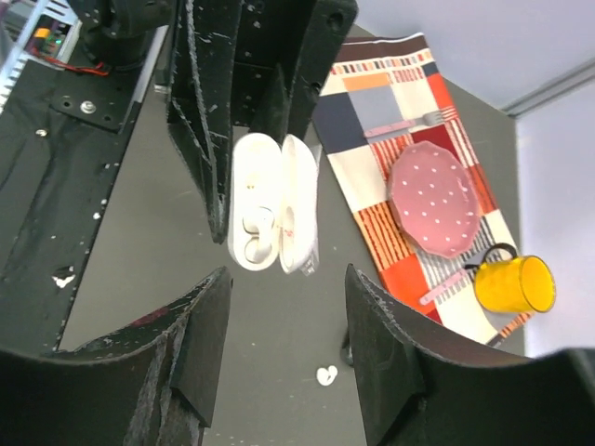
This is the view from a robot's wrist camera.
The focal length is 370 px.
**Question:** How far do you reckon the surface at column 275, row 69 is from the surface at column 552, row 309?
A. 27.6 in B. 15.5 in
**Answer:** A

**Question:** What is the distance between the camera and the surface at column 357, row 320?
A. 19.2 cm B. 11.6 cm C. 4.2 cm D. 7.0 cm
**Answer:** B

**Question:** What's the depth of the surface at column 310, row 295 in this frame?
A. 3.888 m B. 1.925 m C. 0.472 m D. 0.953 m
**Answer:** C

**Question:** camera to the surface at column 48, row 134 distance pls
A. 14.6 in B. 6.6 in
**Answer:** A

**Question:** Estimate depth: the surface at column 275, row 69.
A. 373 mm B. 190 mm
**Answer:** B

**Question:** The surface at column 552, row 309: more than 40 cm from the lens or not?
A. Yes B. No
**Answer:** A

